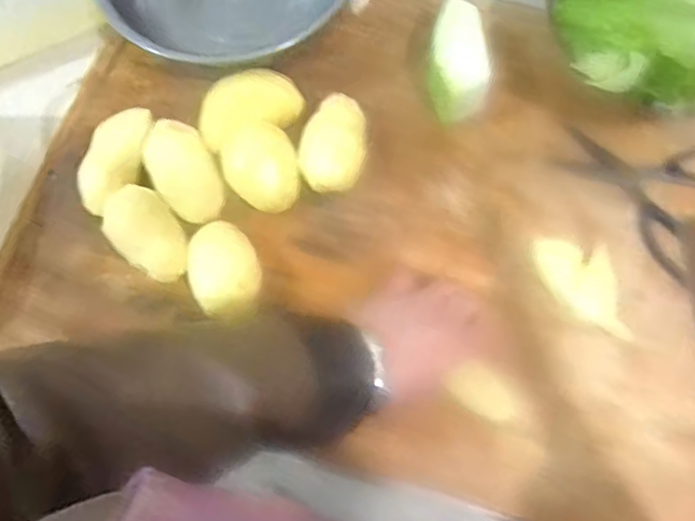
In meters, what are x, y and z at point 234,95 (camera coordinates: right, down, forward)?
(-0.089, -0.130, 0.497)

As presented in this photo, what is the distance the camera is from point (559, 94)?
566 millimetres

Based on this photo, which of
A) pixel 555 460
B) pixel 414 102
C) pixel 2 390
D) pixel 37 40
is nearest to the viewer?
pixel 2 390

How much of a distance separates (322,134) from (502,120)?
165mm

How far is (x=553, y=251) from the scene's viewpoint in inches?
19.96

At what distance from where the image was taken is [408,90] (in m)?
0.585

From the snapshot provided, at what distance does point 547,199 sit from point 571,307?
0.097 meters

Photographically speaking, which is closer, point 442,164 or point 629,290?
point 629,290

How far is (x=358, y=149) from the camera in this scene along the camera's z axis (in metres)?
0.527

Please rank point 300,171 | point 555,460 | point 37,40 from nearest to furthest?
point 555,460 → point 300,171 → point 37,40

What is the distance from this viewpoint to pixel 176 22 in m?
0.610

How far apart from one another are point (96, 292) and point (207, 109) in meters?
0.181

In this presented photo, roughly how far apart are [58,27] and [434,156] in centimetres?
41.4

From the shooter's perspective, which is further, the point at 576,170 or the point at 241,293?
the point at 576,170

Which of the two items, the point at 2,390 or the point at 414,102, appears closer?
the point at 2,390

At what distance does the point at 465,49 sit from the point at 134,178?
0.295m

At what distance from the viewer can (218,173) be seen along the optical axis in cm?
52.0

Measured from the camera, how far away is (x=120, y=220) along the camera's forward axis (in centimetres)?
48.5

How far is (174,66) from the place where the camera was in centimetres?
57.3

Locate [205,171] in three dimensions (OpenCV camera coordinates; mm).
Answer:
(-117, -74, 523)

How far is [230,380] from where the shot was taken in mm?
323

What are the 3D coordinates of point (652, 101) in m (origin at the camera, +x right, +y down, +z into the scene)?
(0.231, -0.121, 0.471)

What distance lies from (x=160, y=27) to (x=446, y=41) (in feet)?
0.893
